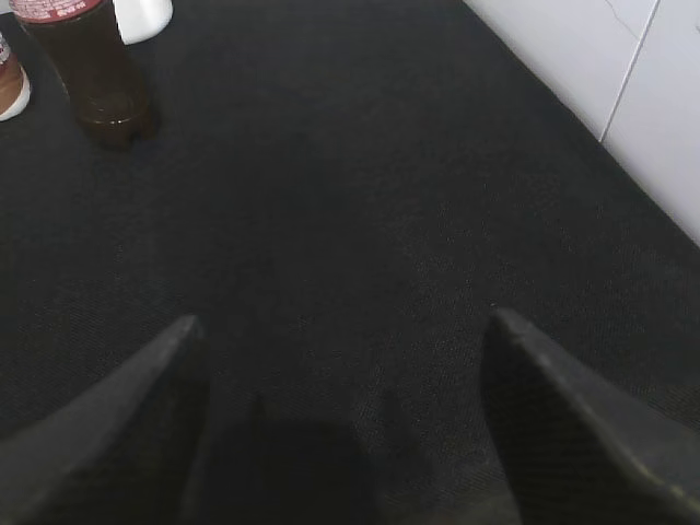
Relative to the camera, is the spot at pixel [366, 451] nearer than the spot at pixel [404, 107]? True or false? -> true
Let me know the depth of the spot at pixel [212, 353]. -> I'd say 27.9 centimetres.
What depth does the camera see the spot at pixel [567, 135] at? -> Somewhere near 36.2 centimetres.
